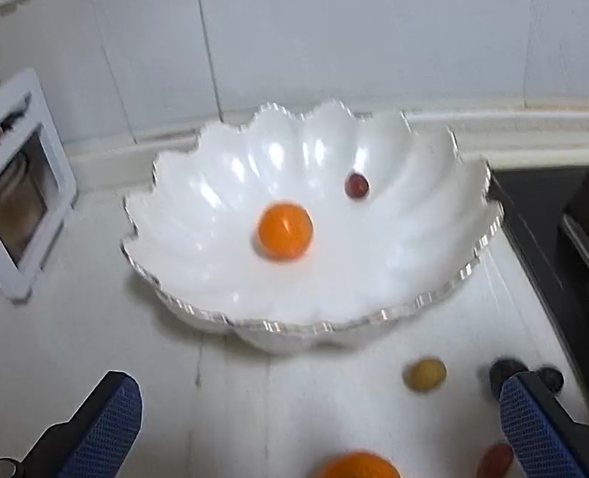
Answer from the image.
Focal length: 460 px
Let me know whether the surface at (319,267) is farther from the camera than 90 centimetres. No.
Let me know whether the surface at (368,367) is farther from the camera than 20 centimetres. Yes.
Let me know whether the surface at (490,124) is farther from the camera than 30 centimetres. Yes.
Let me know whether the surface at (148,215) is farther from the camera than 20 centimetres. Yes.
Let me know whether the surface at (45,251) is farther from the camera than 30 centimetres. Yes.
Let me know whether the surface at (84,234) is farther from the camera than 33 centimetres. Yes.
